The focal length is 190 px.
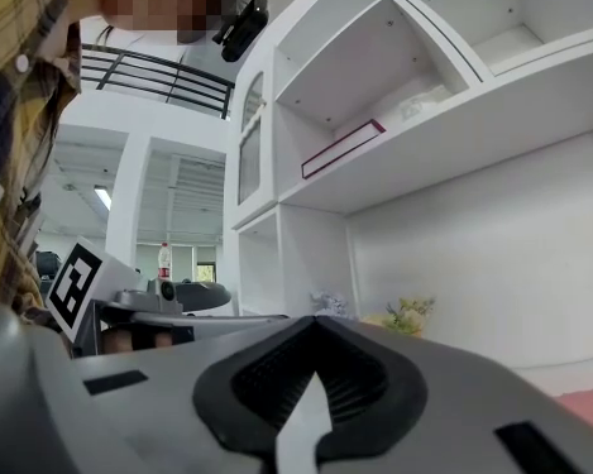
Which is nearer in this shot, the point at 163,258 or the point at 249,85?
the point at 249,85

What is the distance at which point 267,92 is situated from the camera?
48.2cm

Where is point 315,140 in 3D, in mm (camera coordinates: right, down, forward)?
(54, -296, 541)

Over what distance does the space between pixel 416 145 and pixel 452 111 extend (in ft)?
0.238

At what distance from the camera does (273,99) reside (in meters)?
0.464

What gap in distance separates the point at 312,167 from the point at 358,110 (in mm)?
364

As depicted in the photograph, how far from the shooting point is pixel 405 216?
0.419m

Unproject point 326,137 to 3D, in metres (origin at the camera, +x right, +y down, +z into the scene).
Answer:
(0.098, -0.336, 0.583)

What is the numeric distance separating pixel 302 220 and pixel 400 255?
0.842ft

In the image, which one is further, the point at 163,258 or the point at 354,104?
the point at 163,258

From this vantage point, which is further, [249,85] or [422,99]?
[249,85]

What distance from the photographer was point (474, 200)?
28.8 centimetres

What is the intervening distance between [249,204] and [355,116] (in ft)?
1.430

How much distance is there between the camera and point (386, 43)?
0.274 m

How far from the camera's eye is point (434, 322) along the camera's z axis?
35.2 centimetres

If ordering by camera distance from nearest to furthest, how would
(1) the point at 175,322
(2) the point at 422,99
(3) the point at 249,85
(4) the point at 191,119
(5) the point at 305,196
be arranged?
(1) the point at 175,322
(2) the point at 422,99
(5) the point at 305,196
(3) the point at 249,85
(4) the point at 191,119

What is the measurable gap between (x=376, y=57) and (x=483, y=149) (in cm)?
33.4

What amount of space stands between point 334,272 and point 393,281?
0.154m

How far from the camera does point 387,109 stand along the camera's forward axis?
1.432ft

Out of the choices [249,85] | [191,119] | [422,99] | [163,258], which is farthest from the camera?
[191,119]

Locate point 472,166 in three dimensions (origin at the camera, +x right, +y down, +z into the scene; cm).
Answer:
(34.2, -13.2, 26.5)

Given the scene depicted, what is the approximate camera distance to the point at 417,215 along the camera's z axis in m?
0.393

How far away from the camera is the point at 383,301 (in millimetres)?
460
